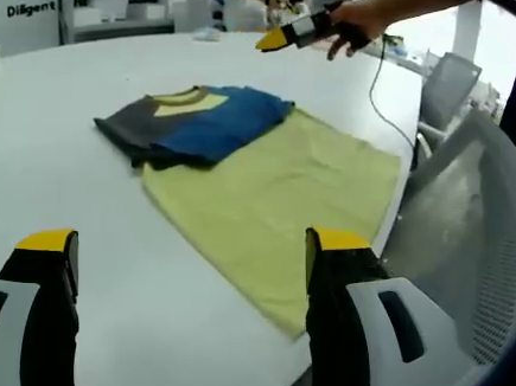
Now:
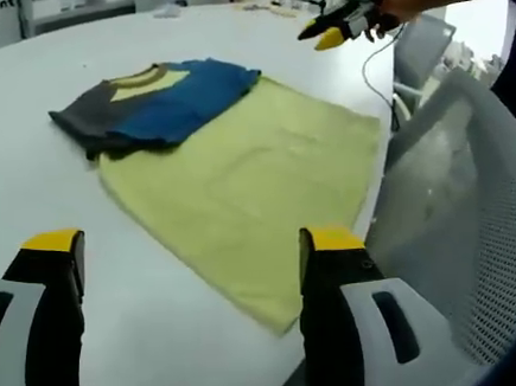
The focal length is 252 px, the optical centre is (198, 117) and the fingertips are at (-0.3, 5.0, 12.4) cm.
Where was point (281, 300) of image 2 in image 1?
[299, 305]
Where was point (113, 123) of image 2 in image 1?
[156, 136]
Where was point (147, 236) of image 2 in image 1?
[184, 242]
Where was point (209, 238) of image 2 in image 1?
[241, 250]
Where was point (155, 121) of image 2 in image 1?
[196, 139]
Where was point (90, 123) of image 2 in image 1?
[134, 134]
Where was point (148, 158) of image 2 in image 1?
[189, 172]
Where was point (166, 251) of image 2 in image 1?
[201, 258]
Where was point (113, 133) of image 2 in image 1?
[156, 145]
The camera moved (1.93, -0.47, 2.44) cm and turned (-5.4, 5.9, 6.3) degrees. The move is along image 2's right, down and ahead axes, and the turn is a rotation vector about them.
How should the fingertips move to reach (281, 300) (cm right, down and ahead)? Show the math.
Match in image 1: (299, 305)
Lens distortion: too large to triangulate
Depth ≈ 14.1 cm
Right of the camera ≈ 6.1 cm
Down from the camera ≈ 13.4 cm
Offset = (right, down, depth) − fingertips = (6.1, 13.4, 14.1) − (-0.3, 5.0, 12.4) = (6.4, 8.4, 1.7) cm
Would closing now pinch that exact spot? no
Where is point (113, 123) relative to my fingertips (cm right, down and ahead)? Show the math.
Match in image 1: (156, 136)
Lens distortion: too large to triangulate
Depth ≈ 31.7 cm
Right of the camera ≈ -11.1 cm
Down from the camera ≈ 0.8 cm
Offset = (right, down, depth) − fingertips = (-11.1, 0.8, 31.7) − (-0.3, 5.0, 12.4) = (-10.8, -4.2, 19.3) cm
Would closing now pinch that exact spot? no
